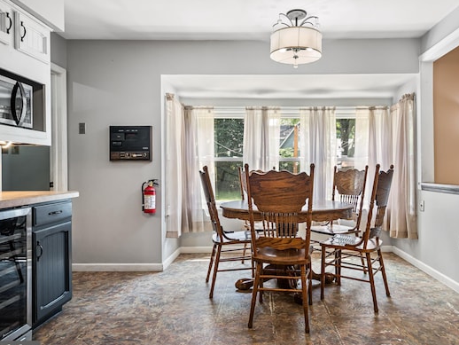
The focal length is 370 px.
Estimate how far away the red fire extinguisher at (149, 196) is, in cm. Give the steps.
Edges: (150, 179), (148, 214)
True size ≈ 36.2 cm
Apparent size = √((150 − 148)² + (214 − 179)²) = 35 px
Depth = focal length × true size ÷ apparent size = 370 × 36.2 ÷ 35 = 382.7 cm
